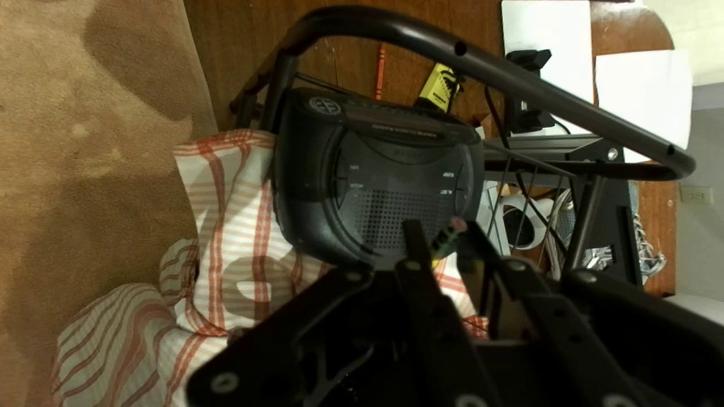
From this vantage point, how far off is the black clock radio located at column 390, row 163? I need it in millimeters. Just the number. 236
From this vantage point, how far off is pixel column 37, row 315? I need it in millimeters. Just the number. 481
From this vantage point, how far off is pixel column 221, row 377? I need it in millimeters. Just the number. 83
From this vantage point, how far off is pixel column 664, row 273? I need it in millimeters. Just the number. 969
